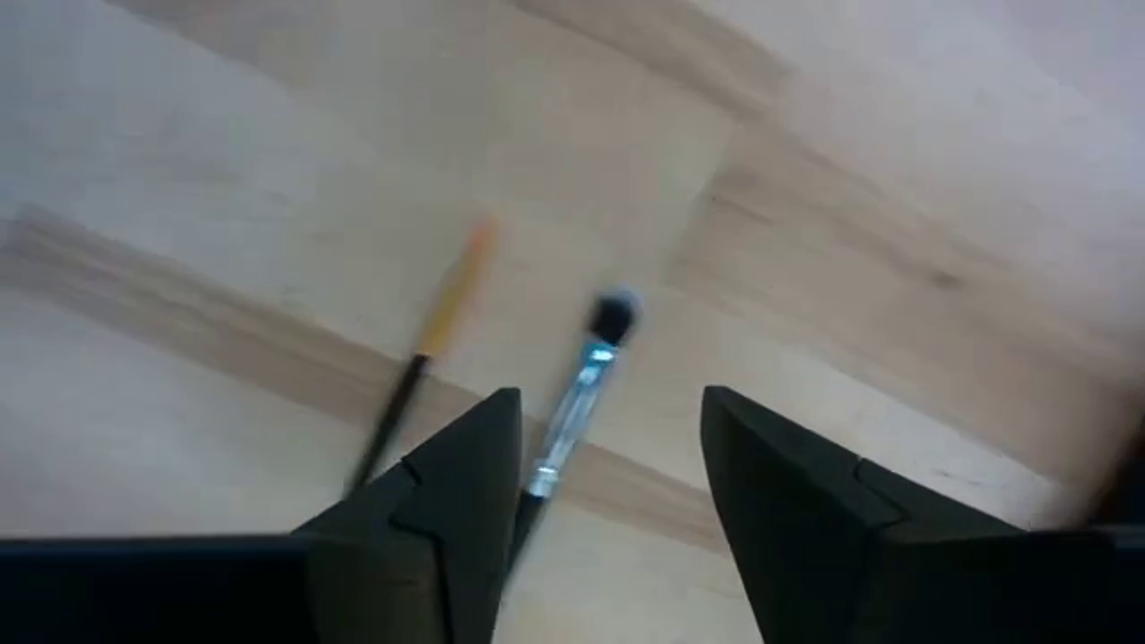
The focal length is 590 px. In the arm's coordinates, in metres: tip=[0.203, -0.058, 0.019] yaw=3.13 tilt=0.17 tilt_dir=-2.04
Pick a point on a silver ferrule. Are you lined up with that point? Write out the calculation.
Silver ferrule: at (587, 387)
Going straight down, the gripper lands at: (602, 363)
Error right in the image ≈ -0.004 m
Error up in the image ≈ -0.006 m
Image right, in the arm's axes = (cos(yaw), sin(yaw)) = (cos(3.13), sin(3.13)) = (-1.000, 0.012)
Image up, in the arm's axes = (-sin(yaw), cos(yaw)) = (-0.012, -1.000)
Move = error right × image right + error up × image up = -0.004 × (-1.000, 0.012) + (-0.006) × (-0.012, -1.000) = (0.004, 0.006) m
Target = tip + move = (0.203, -0.058) + (0.004, 0.006) = (0.207, -0.052) m
Length of the move = √(0.004² + 0.006²) = 0.007 m
Lined up (within 0.02 m)? 0.007 < 0.02, so yes
